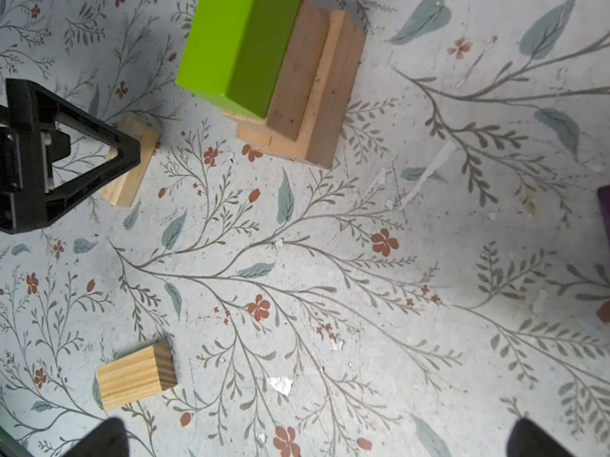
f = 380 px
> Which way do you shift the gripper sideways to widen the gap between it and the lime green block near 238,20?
right
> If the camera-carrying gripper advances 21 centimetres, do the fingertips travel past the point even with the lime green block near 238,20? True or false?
true
